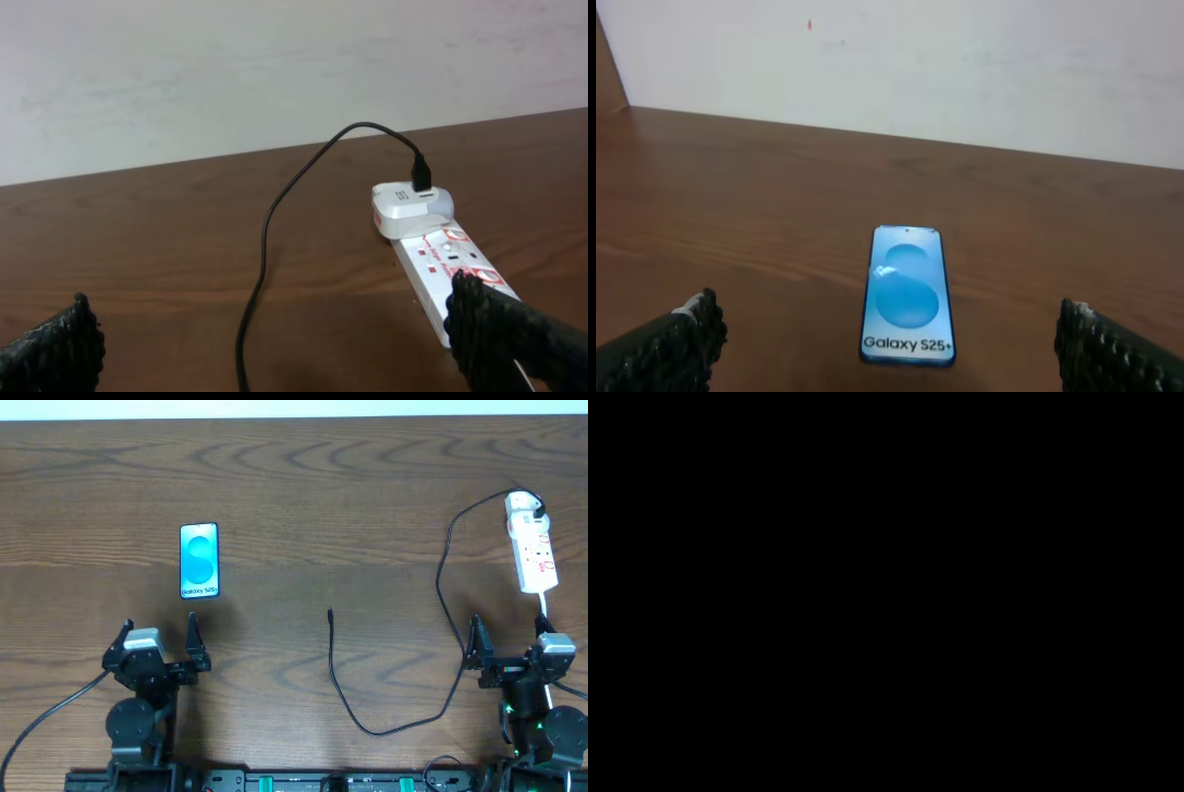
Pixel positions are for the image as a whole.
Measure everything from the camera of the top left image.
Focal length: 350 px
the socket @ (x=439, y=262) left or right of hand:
right
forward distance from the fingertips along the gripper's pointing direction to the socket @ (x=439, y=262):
18 cm
